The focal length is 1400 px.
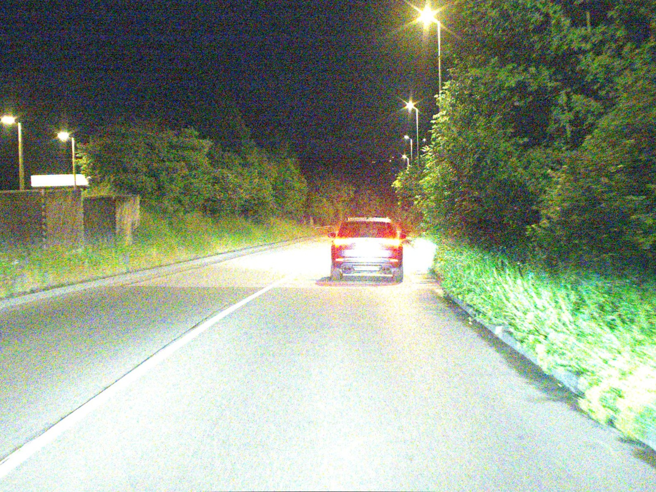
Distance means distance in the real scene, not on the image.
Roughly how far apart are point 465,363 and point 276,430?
522 cm

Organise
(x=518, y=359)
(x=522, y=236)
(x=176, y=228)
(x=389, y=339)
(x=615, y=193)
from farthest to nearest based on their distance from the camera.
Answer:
(x=176, y=228)
(x=522, y=236)
(x=389, y=339)
(x=518, y=359)
(x=615, y=193)

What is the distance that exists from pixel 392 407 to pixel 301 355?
434cm

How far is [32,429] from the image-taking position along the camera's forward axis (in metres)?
10.2

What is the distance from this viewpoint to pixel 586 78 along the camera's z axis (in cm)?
1946

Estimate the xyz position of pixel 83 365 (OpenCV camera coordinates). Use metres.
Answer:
(-2.55, 1.23, 14.59)

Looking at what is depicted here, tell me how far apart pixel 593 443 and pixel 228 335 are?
30.0 feet

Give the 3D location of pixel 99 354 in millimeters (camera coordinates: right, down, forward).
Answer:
(-2557, 1207, 15718)

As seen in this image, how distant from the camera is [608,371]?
1097cm

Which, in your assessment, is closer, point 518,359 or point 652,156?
point 652,156

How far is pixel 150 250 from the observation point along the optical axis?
129ft

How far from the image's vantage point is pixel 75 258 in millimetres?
29567

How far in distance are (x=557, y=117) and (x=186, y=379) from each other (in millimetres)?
8301

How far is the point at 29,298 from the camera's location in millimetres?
24675

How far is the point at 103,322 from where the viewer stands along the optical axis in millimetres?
20482

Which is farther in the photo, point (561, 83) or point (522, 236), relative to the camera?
point (522, 236)

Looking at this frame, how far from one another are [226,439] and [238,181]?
181 feet

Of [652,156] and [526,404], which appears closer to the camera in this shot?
[526,404]

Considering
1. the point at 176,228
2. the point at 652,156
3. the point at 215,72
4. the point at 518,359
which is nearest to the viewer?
the point at 652,156

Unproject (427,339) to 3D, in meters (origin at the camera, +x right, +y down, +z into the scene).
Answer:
(1.27, 1.19, 18.02)

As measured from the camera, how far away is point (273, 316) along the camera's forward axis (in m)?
21.8

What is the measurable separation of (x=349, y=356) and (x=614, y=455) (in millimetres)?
6790

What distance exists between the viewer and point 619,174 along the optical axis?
469 inches
